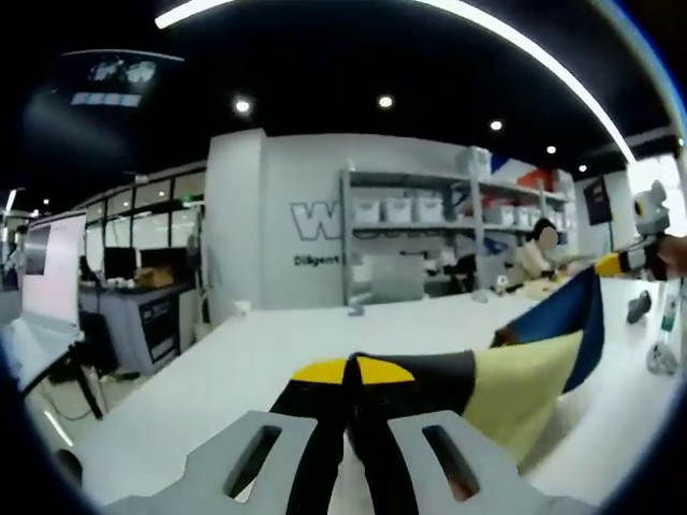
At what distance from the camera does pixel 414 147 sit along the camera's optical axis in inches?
114.83

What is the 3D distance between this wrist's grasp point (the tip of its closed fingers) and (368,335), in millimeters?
595

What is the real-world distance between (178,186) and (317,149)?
7.858 ft

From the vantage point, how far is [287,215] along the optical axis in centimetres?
268.1

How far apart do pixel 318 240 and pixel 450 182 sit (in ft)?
5.960

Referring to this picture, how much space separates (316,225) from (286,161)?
942 mm

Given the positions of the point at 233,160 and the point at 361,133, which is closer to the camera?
the point at 233,160

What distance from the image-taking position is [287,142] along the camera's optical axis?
2676 millimetres

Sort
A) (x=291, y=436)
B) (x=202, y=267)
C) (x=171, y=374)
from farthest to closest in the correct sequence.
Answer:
(x=202, y=267) → (x=171, y=374) → (x=291, y=436)

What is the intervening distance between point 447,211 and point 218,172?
3.051 meters

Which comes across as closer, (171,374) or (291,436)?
(291,436)

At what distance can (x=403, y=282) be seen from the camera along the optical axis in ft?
6.374

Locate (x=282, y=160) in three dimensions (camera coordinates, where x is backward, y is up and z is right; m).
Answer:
(-2.668, 1.240, -0.842)

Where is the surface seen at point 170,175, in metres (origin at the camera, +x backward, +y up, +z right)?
(-2.813, 1.383, -3.026)

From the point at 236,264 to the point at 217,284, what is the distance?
349 mm

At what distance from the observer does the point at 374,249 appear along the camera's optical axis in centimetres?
281.9

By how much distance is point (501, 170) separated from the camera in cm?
324.5

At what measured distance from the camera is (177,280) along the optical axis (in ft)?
6.333

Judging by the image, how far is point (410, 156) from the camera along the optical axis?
2.903 meters

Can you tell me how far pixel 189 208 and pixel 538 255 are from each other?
436.9 cm

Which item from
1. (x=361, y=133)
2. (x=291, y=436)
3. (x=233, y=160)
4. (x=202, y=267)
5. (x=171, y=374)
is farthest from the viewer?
(x=361, y=133)

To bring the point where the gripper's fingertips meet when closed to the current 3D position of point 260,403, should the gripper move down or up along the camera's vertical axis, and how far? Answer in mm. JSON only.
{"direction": "down", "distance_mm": 214}

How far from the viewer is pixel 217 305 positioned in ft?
7.556

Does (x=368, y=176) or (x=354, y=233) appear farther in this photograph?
(x=354, y=233)

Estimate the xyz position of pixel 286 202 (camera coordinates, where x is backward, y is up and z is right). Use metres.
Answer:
(-2.677, 0.670, -0.764)

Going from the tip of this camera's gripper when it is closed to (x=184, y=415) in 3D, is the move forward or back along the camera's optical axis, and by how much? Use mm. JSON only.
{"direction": "forward", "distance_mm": 116}

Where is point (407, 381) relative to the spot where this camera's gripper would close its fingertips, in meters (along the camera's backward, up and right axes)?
(0.041, -0.002, 0.027)
